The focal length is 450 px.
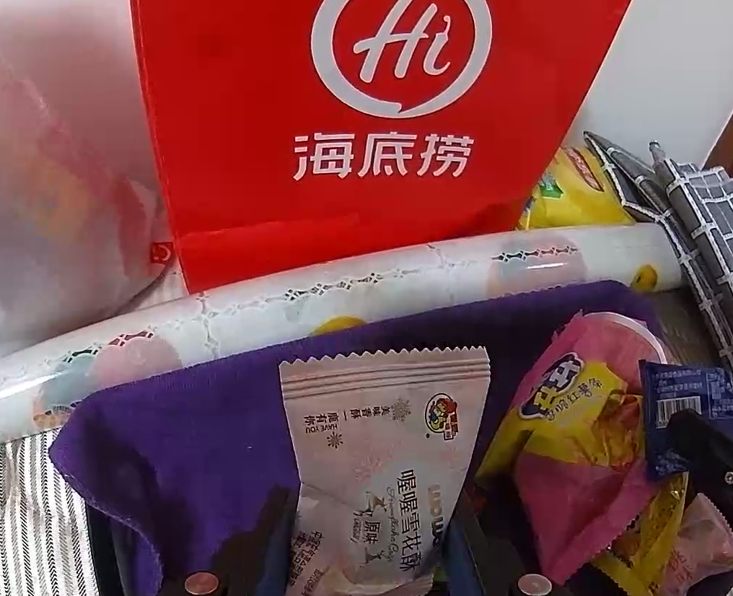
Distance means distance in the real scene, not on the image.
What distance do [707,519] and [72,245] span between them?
1.205ft

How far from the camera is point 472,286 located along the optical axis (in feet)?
0.78

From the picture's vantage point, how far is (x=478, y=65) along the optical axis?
193 mm

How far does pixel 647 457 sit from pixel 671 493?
3.0 cm

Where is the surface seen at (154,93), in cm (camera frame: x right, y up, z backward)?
(-8.7, 9.0, -15.8)

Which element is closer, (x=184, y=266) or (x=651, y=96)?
(x=184, y=266)

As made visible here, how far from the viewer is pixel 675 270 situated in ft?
1.03

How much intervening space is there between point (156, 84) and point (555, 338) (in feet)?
0.75

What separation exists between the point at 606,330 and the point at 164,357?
226 millimetres

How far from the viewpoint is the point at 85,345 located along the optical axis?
0.573ft

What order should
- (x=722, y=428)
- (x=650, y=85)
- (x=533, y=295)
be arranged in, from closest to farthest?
1. (x=722, y=428)
2. (x=533, y=295)
3. (x=650, y=85)

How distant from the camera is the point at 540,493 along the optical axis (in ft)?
0.54

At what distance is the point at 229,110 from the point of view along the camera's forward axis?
17.9 cm

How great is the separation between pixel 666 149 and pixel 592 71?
38.4cm

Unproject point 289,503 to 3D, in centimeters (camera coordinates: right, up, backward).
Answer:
(-1.8, -4.7, -9.4)

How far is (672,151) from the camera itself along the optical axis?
1.548 feet

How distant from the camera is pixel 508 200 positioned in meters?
0.27

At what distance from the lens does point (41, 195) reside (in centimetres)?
16.3

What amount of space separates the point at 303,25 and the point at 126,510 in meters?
0.21

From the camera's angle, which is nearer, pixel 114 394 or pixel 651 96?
pixel 114 394

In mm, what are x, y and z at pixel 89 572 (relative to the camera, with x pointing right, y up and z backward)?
(-132, -120, -148)

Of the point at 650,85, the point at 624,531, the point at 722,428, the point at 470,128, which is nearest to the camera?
the point at 722,428
